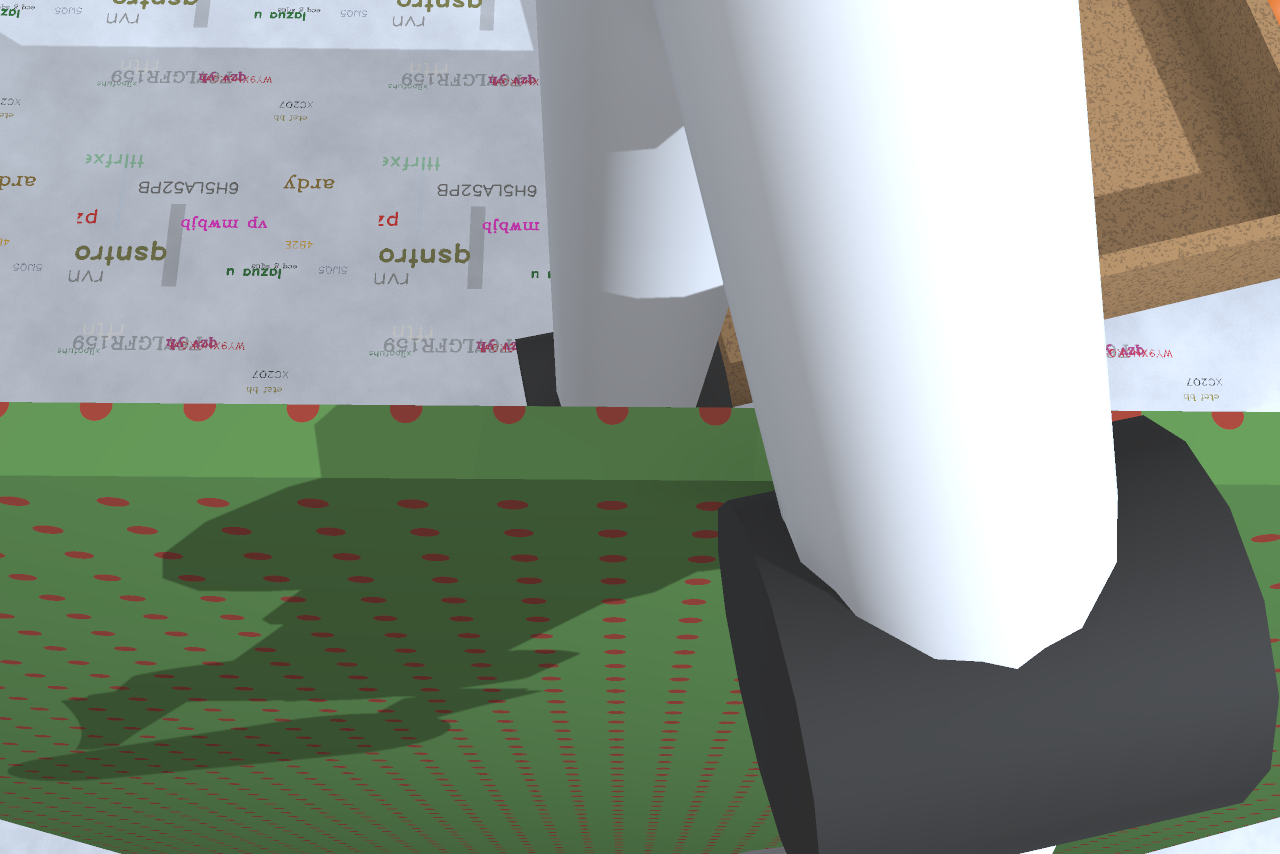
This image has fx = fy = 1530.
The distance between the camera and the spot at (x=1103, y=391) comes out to 11.2 in.
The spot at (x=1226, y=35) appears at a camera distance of 39.7 in.
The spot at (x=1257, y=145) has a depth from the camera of 39.5 in.
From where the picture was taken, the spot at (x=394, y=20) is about 41.4 in away.
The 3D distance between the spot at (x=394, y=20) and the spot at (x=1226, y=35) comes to 22.0 in.
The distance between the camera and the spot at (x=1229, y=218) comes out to 39.5 in.
